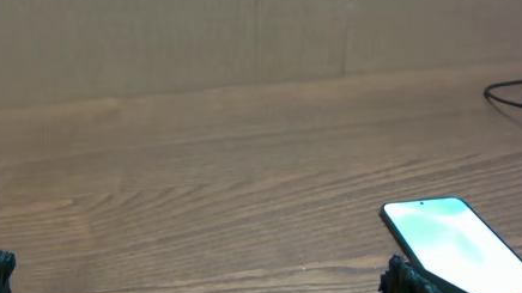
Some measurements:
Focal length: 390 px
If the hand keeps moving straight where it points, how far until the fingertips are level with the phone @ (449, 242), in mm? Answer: 170 mm from the fingertips.
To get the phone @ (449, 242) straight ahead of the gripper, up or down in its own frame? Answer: Move down.
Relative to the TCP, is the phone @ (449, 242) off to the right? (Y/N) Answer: Y
